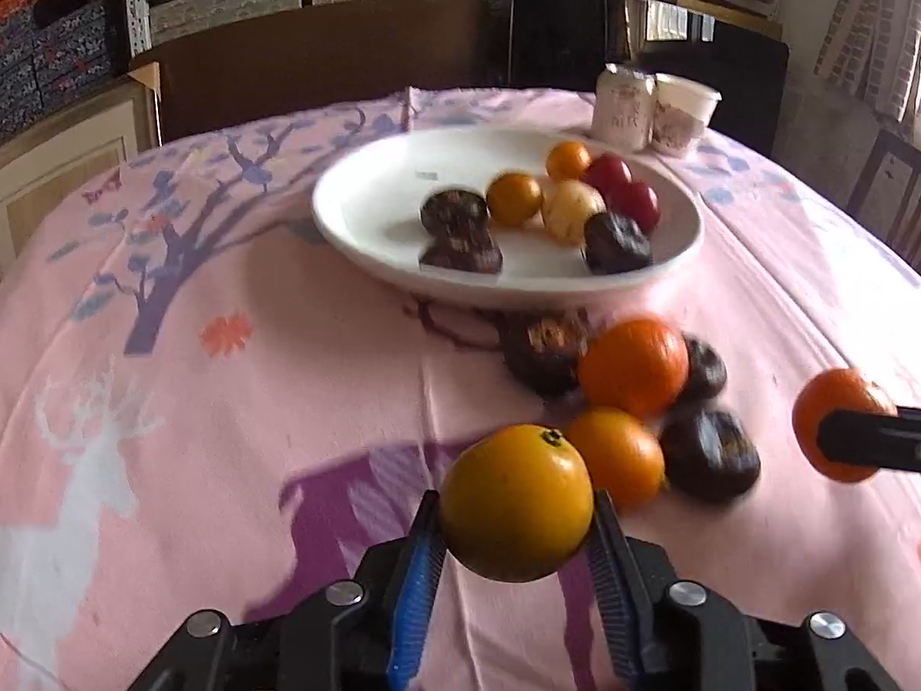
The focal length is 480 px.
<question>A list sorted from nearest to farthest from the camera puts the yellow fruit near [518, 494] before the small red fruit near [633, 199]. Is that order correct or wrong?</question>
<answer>correct</answer>
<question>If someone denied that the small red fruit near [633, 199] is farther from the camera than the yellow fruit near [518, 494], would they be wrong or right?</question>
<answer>wrong</answer>
